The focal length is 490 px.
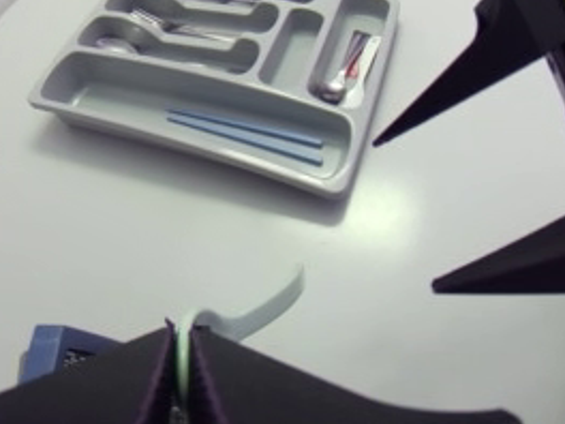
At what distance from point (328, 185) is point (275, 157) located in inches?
3.05

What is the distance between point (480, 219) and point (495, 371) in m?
0.139

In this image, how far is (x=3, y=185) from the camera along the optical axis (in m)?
0.496

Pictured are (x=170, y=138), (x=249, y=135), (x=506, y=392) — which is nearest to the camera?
(x=506, y=392)

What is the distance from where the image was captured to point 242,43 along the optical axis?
1.654 feet

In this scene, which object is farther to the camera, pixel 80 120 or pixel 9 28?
pixel 9 28

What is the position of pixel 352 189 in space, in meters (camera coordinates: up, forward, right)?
(0.021, 0.456, 0.066)

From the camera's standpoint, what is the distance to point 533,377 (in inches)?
14.22

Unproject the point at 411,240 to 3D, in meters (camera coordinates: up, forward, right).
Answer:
(-0.026, 0.428, 0.118)

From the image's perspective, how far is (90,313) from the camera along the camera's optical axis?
16.46 inches

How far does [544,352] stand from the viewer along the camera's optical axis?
37.0 cm

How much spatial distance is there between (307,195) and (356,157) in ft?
0.197

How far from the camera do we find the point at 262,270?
1.400ft

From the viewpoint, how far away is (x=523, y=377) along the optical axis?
1.189ft

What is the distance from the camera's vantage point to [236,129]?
496mm

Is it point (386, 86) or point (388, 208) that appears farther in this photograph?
point (386, 86)

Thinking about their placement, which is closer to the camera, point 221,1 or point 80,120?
point 80,120

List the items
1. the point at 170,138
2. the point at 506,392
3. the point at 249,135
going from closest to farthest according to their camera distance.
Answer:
the point at 506,392
the point at 170,138
the point at 249,135

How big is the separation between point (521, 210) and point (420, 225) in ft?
0.351

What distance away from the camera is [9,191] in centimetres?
49.1

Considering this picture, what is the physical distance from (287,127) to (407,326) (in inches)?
8.95

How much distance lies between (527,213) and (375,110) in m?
0.188

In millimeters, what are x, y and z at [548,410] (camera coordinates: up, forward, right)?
(-163, 346, 237)
